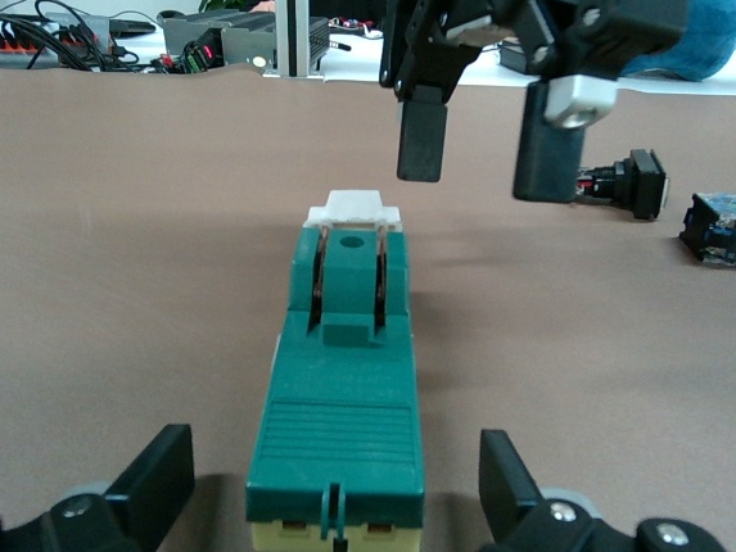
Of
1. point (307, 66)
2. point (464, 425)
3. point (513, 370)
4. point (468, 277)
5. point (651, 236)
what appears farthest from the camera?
point (307, 66)

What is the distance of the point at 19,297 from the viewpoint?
0.730ft

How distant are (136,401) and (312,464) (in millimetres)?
86

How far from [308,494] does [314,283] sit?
7.6 centimetres

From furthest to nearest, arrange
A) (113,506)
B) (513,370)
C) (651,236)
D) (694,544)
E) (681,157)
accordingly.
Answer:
1. (681,157)
2. (651,236)
3. (513,370)
4. (113,506)
5. (694,544)

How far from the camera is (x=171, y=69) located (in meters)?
0.684

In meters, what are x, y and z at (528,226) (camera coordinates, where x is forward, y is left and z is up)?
(0.309, -0.100, 0.031)

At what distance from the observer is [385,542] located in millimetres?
127

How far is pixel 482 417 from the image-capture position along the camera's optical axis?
175 millimetres

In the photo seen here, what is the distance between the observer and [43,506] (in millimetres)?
140

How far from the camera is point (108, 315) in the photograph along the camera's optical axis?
21.5 cm

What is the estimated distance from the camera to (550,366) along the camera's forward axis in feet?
0.655

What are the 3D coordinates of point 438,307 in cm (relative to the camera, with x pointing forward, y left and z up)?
(23.0, -3.3, -1.4)

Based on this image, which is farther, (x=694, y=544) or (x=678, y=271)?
(x=678, y=271)

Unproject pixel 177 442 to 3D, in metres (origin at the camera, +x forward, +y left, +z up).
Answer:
(0.141, 0.054, -0.047)

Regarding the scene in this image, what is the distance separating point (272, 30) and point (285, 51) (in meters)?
0.134

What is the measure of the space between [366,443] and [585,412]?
0.309 ft

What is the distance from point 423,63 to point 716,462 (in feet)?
0.639

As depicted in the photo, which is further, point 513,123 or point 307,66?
point 307,66

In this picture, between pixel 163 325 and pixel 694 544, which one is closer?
pixel 694 544

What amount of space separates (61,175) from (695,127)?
0.609 m

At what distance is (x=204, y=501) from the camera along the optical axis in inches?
5.65

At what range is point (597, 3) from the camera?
0.485 ft
